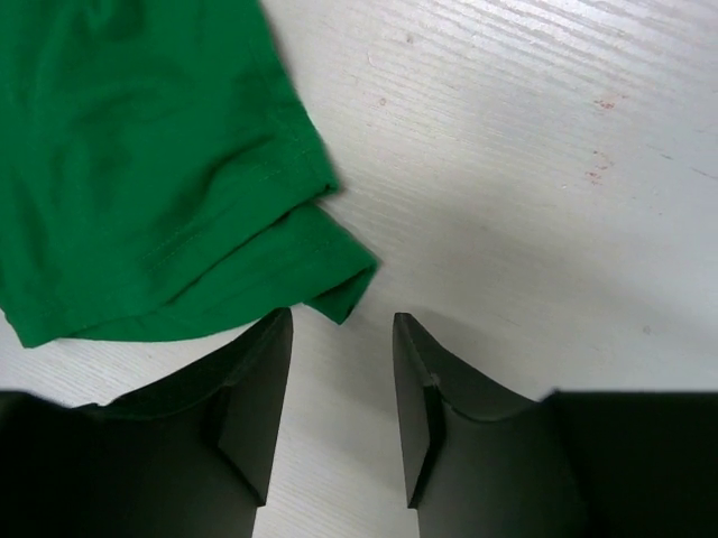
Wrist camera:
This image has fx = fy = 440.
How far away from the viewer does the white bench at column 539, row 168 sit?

0.145m

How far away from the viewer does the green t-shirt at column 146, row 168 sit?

0.172m

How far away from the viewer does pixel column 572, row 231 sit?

0.148m

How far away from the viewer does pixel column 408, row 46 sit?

0.145m

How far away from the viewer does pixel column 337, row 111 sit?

0.159m

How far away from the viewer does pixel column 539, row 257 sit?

0.154m

